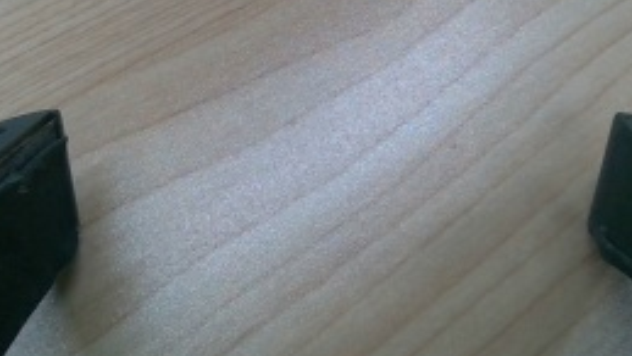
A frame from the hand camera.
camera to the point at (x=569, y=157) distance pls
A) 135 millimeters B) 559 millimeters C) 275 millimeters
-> A)
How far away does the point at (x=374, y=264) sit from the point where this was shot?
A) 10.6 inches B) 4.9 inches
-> B)
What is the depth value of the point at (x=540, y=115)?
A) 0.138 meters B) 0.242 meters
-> A)
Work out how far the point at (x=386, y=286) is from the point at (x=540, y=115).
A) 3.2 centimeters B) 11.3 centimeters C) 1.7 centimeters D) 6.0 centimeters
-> D)
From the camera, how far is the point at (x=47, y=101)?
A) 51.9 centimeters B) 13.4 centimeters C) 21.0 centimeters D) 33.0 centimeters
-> B)
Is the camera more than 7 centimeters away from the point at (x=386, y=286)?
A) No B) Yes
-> B)
